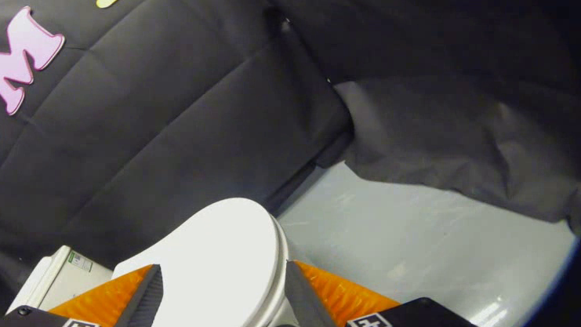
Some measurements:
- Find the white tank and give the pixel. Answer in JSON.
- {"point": [54, 277]}
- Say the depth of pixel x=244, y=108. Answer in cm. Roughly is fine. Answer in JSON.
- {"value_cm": 86}
